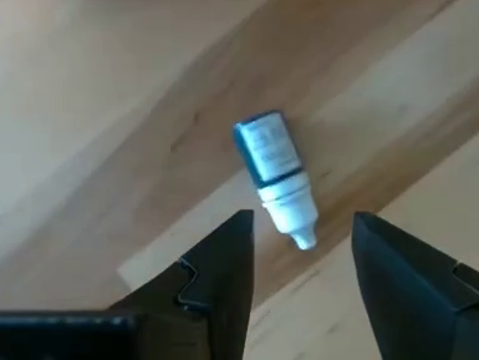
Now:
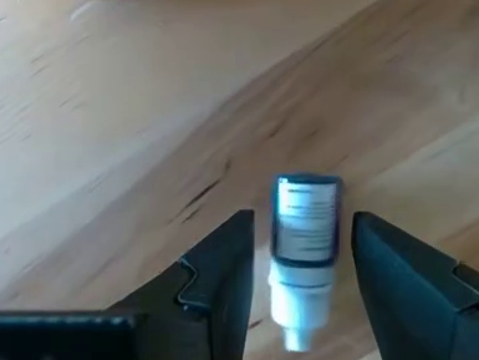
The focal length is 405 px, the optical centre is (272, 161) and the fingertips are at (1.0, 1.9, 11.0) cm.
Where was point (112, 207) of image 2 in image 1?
[108, 162]
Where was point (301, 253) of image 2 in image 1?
[276, 170]
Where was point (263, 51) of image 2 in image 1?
[214, 24]
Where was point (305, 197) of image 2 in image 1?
[263, 129]
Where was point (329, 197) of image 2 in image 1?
[279, 122]
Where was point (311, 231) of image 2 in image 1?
[277, 151]
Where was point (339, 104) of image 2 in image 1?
[279, 58]
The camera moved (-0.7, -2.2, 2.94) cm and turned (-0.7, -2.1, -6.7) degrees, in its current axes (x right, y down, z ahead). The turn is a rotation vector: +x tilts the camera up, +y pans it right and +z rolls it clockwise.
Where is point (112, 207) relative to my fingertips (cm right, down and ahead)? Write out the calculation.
In image 1: (108, 162)
Lens distortion: small
Corrected for the turn = (108, 162) rotated by (0.7, 2.1, 6.7) degrees = (126, 139)
Shift in y = 139 - 207 = -68 px
Pixels from centre = 139 - 161 = -22 px
Depth = (focal length * move down - pixels from centre * move ahead) / shift = (405 * (-2.2) - (-22) * 2.94) / (-68) = (-891 - (-64.68)) / (-68) = -826.32 / (-68) = 12.2 cm
Right of the camera = (x - centre x) * depth / focal length = (112 - 272) * 12.2 / 405 = -4.8 cm
Down from the camera = (y - centre y) * depth / focal length = (207 - 161) * 12.2 / 405 = 1.4 cm
From the fingertips = (right, down, depth) - fingertips = (-4.8, 1.4, 12.2) - (1.0, 1.9, 11.0) = (-5.8, -0.5, 1.2) cm
Between the fingers? no
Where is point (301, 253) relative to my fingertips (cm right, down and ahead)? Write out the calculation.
In image 1: (276, 170)
Lens distortion: small
Corrected for the turn = (276, 170) rotated by (0.7, 2.1, 6.7) degrees = (290, 166)
Shift in y = 166 - 253 = -87 px
Pixels from centre = 166 - 161 = 5 px
Depth = (focal length * move down - pixels from centre * move ahead) / shift = (405 * (-2.2) - 5 * 2.94) / (-87) = (-891 - 14.7) / (-87) = -905.7 / (-87) = 10.4 cm
Right of the camera = (x - centre x) * depth / focal length = (301 - 272) * 10.4 / 405 = 0.7 cm
Down from the camera = (y - centre y) * depth / focal length = (253 - 161) * 10.4 / 405 = 2.4 cm
From the fingertips = (right, down, depth) - fingertips = (0.7, 2.4, 10.4) - (1.0, 1.9, 11.0) = (-0.3, 0.5, -0.6) cm
Between the fingers? yes
